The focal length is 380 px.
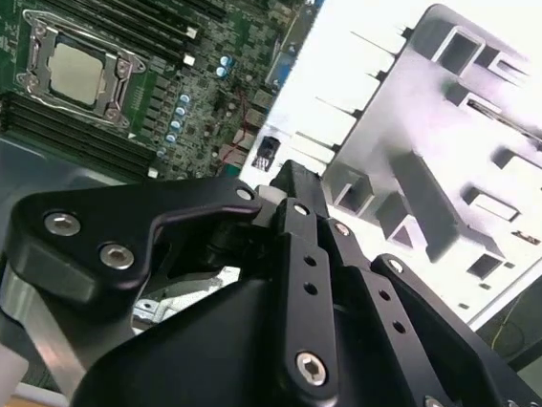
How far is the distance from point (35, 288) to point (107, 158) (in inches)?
12.78

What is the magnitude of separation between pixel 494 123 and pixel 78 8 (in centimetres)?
37.5

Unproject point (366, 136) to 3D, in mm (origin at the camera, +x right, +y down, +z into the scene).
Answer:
(92, -65, 363)

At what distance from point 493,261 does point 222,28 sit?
1.160ft

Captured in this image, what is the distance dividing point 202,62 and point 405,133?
0.20 m

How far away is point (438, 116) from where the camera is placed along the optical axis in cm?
34.9

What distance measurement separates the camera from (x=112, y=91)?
330mm

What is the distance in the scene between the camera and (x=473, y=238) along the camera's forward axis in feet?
0.85

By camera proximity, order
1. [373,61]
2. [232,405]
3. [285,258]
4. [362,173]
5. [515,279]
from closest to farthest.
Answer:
1. [232,405]
2. [285,258]
3. [373,61]
4. [362,173]
5. [515,279]

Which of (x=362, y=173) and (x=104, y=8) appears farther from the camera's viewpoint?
(x=362, y=173)

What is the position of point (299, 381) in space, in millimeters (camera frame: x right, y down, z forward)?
(5, 29, 62)

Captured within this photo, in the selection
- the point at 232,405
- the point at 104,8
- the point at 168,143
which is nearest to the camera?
the point at 232,405

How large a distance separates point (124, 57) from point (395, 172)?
0.27 meters

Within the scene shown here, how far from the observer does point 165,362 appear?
62 millimetres

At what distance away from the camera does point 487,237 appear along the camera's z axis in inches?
16.19

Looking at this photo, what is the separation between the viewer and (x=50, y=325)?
70 mm

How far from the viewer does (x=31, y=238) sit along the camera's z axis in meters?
0.07

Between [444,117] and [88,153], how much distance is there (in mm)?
341

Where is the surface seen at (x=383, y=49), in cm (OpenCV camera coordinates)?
(9.8, -13.4, 32.6)

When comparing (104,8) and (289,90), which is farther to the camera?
(104,8)

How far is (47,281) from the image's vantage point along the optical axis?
0.07 metres

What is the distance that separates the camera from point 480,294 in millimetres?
476

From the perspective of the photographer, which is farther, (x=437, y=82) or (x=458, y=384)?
(x=437, y=82)
